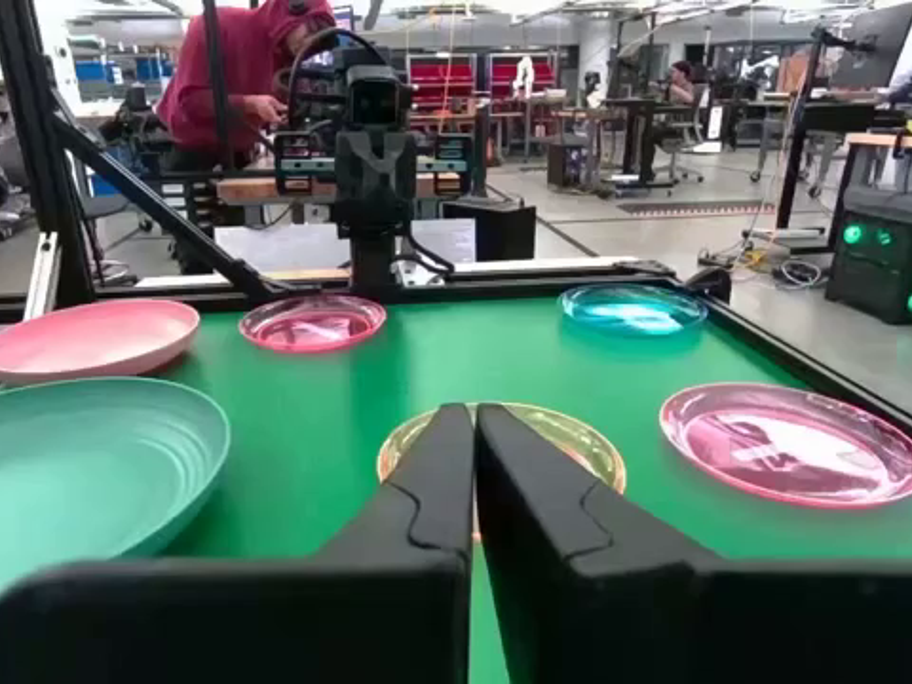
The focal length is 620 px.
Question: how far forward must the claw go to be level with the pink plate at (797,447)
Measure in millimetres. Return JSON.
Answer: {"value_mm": 271}

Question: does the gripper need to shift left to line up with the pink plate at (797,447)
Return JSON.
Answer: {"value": false}

